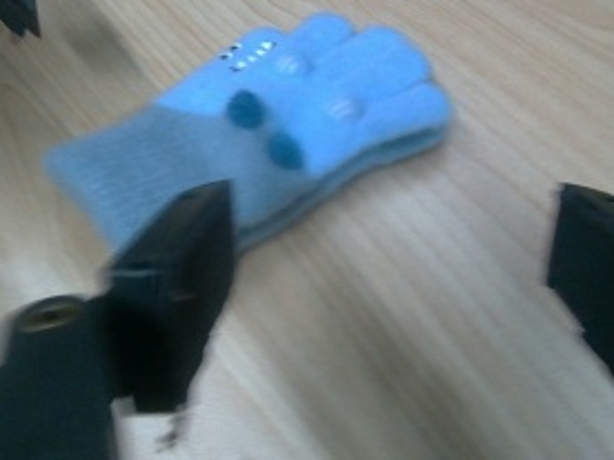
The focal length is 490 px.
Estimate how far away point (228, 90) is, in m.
0.180
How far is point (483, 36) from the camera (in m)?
0.210
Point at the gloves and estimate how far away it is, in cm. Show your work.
Pixel: (263, 127)
Edge pixels: (94, 226), (415, 48)
Apparent span = √((415 - 94)² + (226 - 48)²) = 367 px
True span ≈ 13.0 cm
Distance = focal length · true span / apparent span = 490 · 13.0 / 367 = 17.4 cm
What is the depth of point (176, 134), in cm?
16.8
